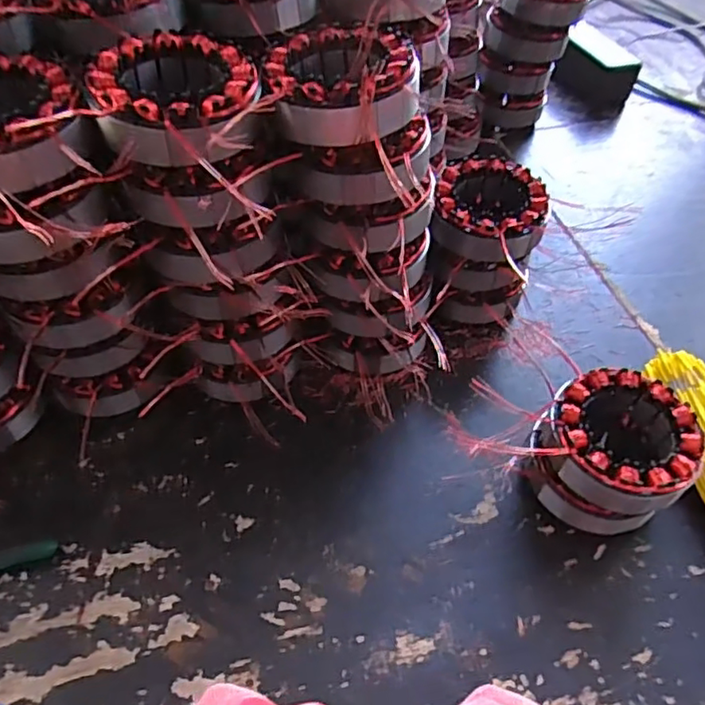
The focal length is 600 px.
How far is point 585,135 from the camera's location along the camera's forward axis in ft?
2.335

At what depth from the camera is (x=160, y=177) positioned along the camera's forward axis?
324 millimetres

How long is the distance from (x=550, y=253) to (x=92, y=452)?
427 mm

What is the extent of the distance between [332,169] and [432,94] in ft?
0.676

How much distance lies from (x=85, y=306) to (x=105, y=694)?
0.718 ft

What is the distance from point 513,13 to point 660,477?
487 mm

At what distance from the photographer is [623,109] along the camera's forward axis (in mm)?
758

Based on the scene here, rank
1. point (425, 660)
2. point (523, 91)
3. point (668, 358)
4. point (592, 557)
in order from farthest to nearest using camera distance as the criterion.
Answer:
point (523, 91) > point (668, 358) > point (592, 557) > point (425, 660)

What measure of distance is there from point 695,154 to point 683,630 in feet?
1.809

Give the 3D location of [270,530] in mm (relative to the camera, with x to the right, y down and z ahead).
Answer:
(-53, 116, 392)

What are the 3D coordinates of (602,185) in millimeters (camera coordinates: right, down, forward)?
(264, -176, 635)

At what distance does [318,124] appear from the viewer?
0.330 metres

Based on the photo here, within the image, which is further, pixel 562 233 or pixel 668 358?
pixel 562 233

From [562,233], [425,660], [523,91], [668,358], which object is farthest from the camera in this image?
[523,91]

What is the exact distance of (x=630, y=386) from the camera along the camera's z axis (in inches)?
14.99

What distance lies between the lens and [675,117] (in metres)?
0.742

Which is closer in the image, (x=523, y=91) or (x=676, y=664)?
(x=676, y=664)

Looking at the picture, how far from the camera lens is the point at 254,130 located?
33.2cm

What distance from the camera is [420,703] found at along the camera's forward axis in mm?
328

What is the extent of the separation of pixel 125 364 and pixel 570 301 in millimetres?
371

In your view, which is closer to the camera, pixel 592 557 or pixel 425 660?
pixel 425 660

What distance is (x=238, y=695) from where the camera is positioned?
250 millimetres

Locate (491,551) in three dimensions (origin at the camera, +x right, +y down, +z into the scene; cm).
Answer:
(8.9, 12.8, 38.6)
